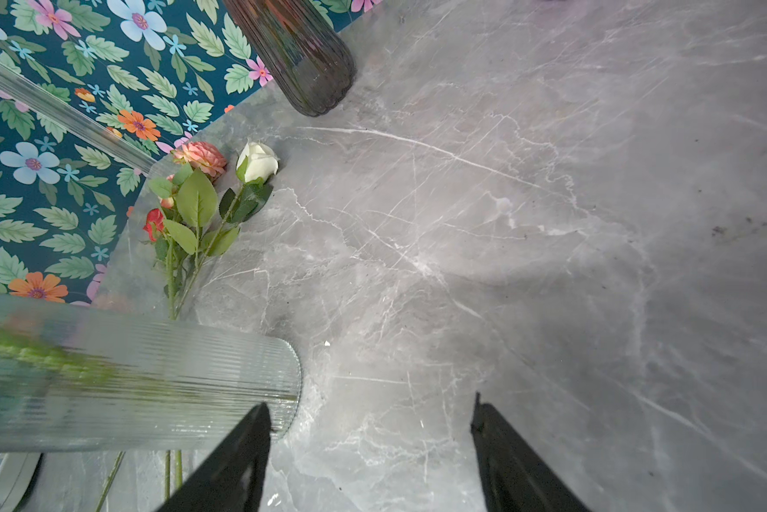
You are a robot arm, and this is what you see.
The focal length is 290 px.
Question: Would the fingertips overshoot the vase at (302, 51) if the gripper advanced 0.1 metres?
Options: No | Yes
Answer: No

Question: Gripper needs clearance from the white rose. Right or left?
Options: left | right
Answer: right

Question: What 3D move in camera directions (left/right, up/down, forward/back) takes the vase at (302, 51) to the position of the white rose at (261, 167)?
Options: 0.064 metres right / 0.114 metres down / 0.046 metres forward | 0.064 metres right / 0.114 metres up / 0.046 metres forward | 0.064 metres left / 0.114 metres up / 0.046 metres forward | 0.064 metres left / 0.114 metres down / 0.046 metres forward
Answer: 0.064 metres left / 0.114 metres down / 0.046 metres forward

